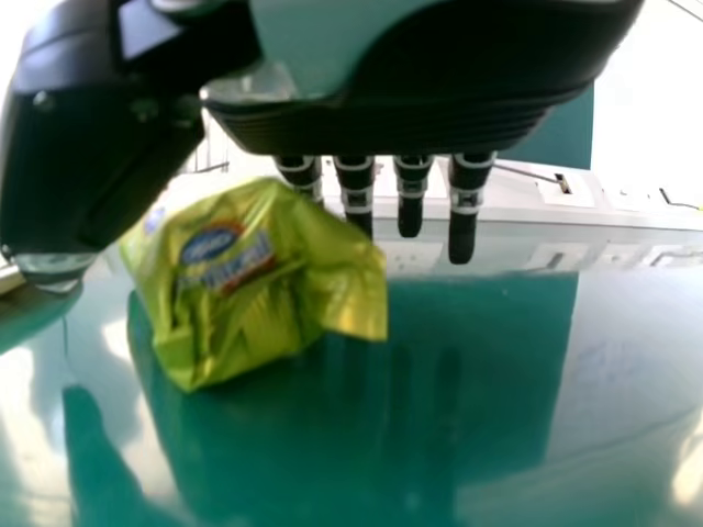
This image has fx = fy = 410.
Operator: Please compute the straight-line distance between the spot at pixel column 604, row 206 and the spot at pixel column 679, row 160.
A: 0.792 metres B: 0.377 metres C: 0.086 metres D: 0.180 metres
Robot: B
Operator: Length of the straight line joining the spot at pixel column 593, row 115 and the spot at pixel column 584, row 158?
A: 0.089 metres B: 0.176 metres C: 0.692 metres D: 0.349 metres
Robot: A
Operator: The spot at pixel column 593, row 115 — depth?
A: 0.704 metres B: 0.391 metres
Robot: A
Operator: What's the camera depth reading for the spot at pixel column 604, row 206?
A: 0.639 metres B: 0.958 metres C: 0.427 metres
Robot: A
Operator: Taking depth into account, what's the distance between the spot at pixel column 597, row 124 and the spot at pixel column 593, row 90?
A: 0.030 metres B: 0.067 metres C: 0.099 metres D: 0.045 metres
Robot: B
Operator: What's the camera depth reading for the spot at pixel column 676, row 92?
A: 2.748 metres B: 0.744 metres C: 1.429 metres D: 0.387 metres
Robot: B
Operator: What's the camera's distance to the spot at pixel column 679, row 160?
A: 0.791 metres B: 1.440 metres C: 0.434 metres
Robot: A
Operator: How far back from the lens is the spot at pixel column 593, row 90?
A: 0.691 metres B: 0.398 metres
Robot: A
